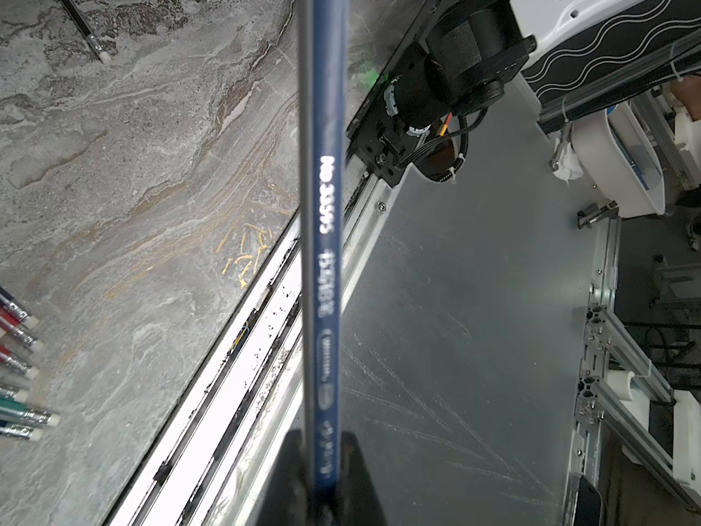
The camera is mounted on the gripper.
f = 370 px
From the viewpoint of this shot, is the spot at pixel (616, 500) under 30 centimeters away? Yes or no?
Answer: No
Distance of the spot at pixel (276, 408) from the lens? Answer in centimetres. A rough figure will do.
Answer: 30 centimeters
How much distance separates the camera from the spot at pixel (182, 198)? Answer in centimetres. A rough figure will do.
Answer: 28 centimeters
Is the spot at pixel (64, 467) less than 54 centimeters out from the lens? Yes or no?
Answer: Yes
